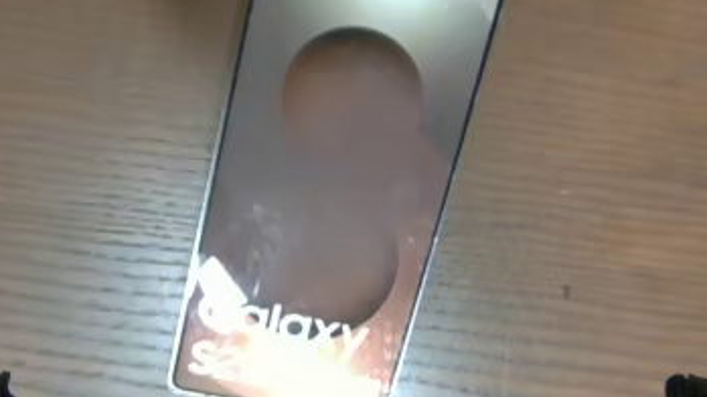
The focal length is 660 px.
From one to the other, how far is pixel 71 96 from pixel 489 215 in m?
0.14

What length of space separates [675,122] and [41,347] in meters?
0.23

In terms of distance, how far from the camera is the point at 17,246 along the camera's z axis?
215mm

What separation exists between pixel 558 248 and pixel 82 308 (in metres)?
0.17

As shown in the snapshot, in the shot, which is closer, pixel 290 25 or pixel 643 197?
pixel 290 25

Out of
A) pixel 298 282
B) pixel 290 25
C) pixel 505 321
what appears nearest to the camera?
pixel 290 25

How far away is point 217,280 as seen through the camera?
218 millimetres

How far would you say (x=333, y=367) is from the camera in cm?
22.9

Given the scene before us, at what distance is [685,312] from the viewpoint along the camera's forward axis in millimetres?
250

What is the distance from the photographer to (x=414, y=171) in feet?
0.71

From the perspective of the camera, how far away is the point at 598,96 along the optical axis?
0.736ft

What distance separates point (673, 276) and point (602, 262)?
0.096ft

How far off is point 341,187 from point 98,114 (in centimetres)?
8.1

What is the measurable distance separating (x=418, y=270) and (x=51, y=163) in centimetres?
12.5

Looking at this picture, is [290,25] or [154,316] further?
[154,316]

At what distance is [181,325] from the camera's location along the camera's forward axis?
222 millimetres

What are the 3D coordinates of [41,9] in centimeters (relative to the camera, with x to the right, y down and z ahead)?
(-9.4, -5.7, 19.7)

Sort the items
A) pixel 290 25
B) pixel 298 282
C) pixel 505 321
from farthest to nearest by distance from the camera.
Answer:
pixel 505 321 > pixel 298 282 > pixel 290 25

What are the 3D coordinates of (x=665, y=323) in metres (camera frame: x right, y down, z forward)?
(0.119, 0.047, 0.250)

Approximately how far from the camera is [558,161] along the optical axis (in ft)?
0.75

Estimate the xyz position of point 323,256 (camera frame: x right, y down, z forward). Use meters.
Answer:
(-0.010, 0.019, 0.222)

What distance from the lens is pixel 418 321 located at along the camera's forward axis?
0.785ft

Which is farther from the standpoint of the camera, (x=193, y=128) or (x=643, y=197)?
(x=643, y=197)
